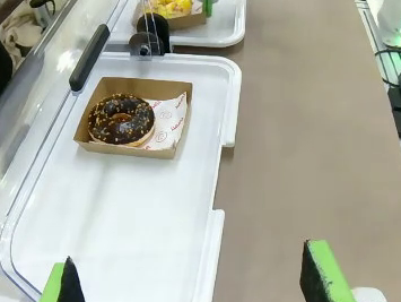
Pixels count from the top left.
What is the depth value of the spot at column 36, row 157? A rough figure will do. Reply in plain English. Maybe 315 mm.
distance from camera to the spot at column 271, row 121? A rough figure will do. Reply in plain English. 585 mm or so.
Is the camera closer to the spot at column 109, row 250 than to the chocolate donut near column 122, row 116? Yes.
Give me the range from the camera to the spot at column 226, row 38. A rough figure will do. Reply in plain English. Close to 668 mm.
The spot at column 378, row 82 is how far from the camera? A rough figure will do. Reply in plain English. Its depth is about 643 mm.
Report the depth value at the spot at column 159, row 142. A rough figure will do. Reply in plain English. Approximately 540 mm.
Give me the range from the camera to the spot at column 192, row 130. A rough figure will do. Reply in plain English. Estimated at 567 mm.
